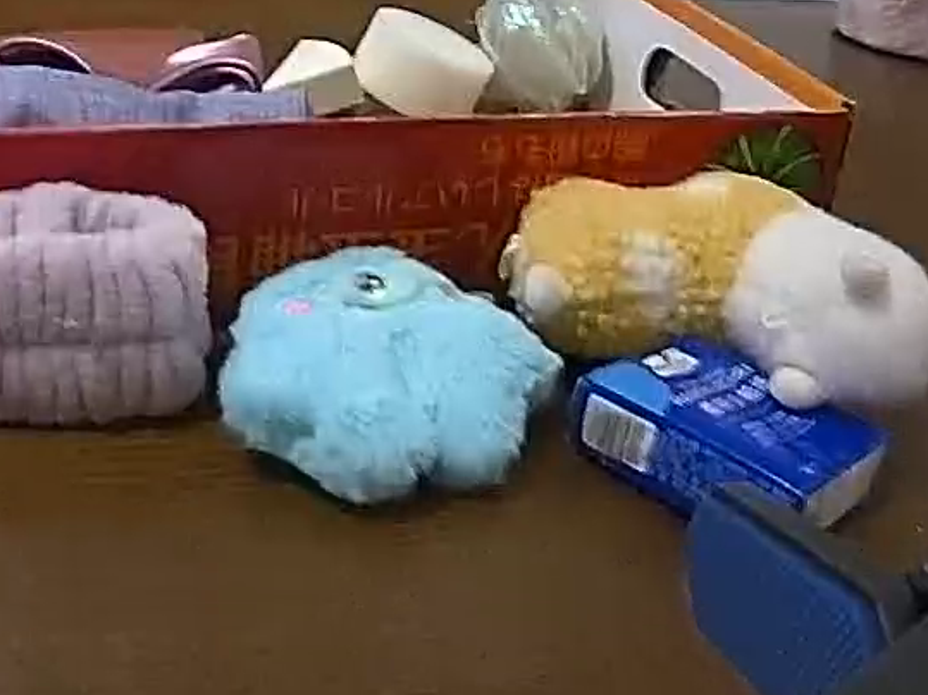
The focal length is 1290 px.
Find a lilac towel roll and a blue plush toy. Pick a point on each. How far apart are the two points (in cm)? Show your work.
Lilac towel roll: pixel (30, 310), depth ≈ 32.9 cm
Blue plush toy: pixel (383, 379), depth ≈ 32.6 cm
Gap across the image ≈ 9.3 cm
Depth gap = 32.9 − 32.6 = 0.3 cm
Total distance = √(gap across the image² + depth gap²) = √(9.3² + 0.3²) = 9.3 cm
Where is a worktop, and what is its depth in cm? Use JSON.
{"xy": [142, 620], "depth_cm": 28.1}
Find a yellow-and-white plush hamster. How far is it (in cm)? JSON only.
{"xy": [727, 284], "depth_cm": 34.8}
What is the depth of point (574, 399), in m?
0.345
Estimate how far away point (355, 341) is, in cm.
33.0
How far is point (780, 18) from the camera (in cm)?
84.0
